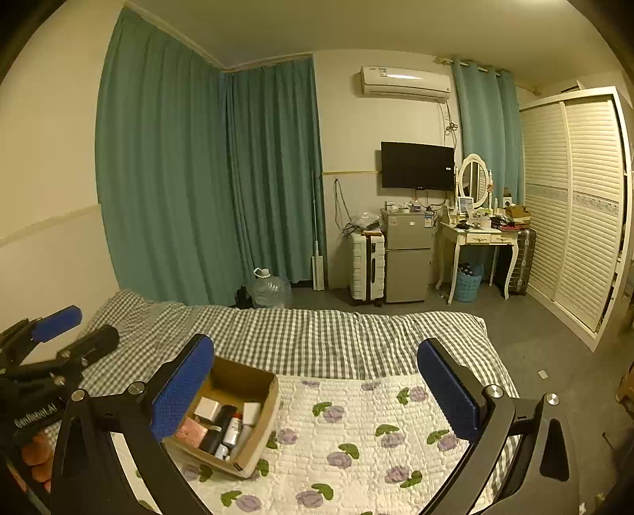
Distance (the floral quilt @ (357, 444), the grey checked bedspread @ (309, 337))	0.33 m
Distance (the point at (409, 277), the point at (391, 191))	0.80 m
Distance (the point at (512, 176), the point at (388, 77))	1.59 m
